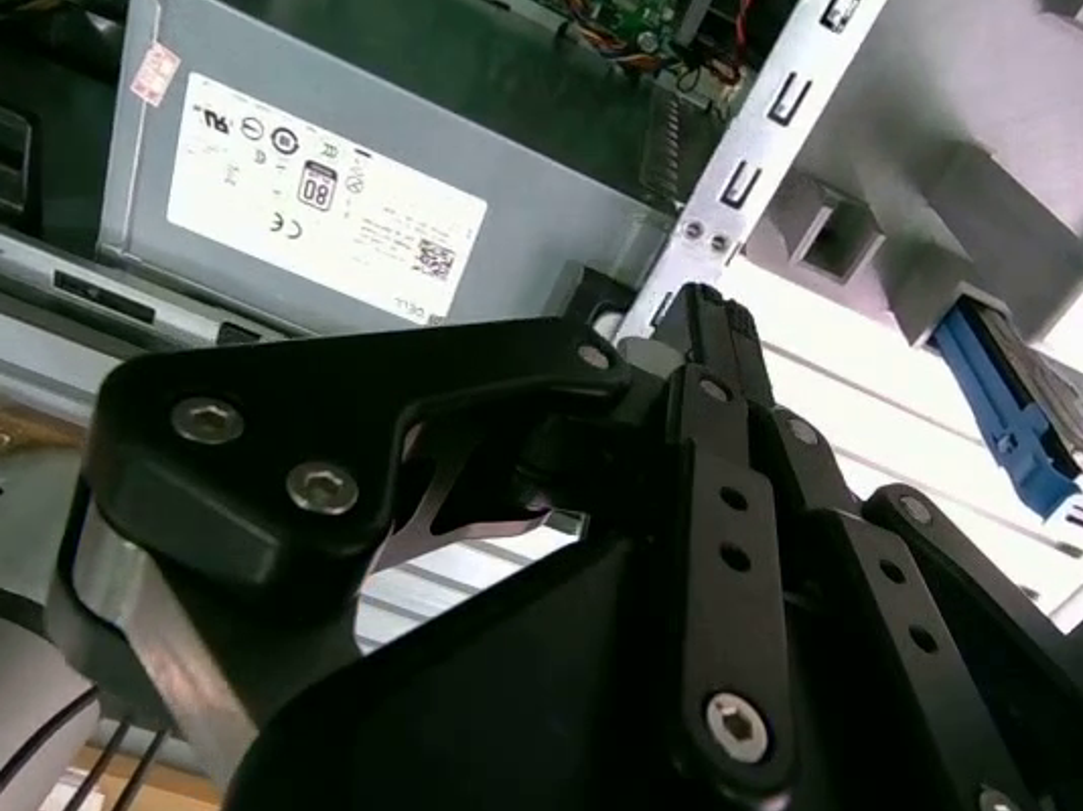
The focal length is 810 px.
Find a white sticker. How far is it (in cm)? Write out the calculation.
Location: (268, 185)
Edge pixels: (179, 146), (464, 263)
Apparent size = √((464 − 179)² + (263 − 146)²) = 308 px
Physical size ≈ 7.7 cm
Distance from the camera = focal length × physical size ÷ apparent size = 810 × 7.7 ÷ 308 = 20.2 cm
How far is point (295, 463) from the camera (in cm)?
7.6
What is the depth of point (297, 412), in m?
0.081
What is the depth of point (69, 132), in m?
0.299
